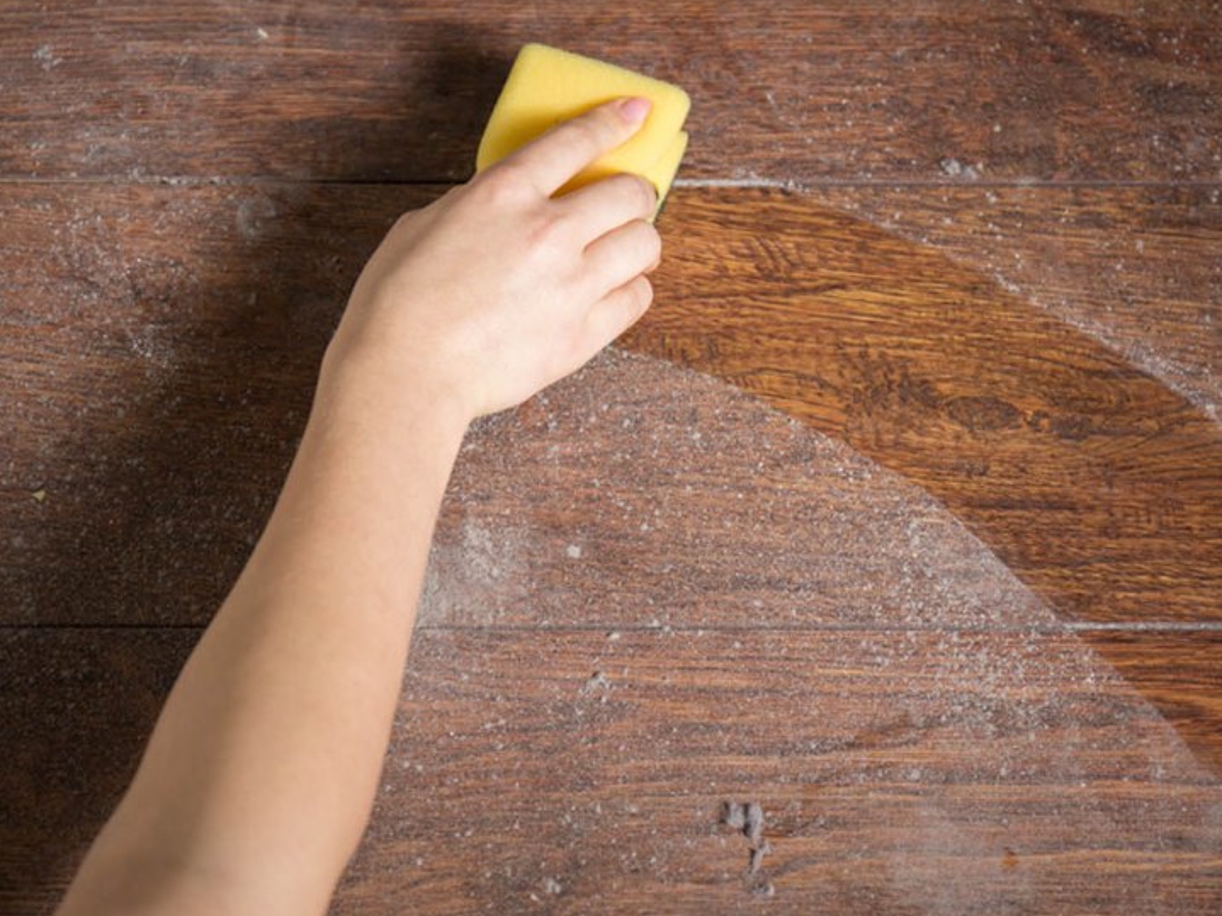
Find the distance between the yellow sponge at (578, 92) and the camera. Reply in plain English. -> Roughly 606 mm from the viewpoint.
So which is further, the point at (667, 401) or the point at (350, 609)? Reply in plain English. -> That would be the point at (667, 401).
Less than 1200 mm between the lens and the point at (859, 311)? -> Yep.
